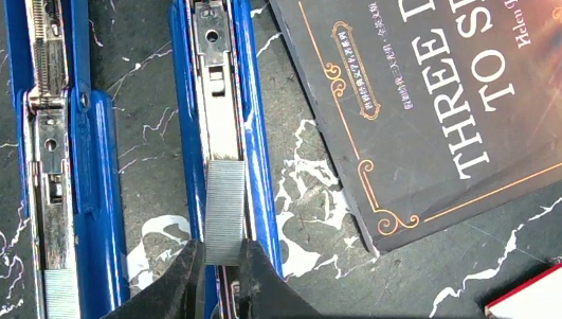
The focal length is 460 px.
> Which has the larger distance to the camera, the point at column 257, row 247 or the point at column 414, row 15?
the point at column 414, row 15
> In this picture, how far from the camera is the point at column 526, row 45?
19.0 centimeters
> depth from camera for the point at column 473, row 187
19.0 centimeters
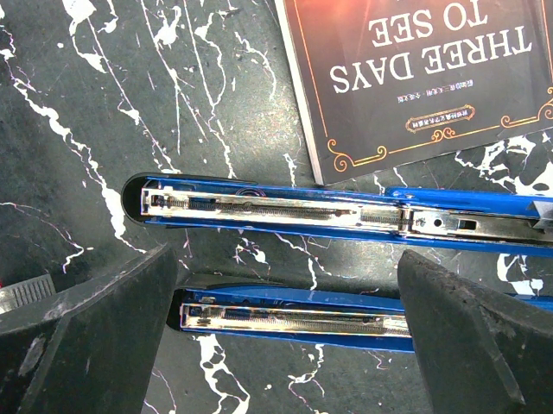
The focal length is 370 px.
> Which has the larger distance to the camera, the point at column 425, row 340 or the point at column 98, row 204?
the point at column 98, row 204
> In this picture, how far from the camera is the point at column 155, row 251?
13.8 centimeters
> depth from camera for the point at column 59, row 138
20.6 centimeters
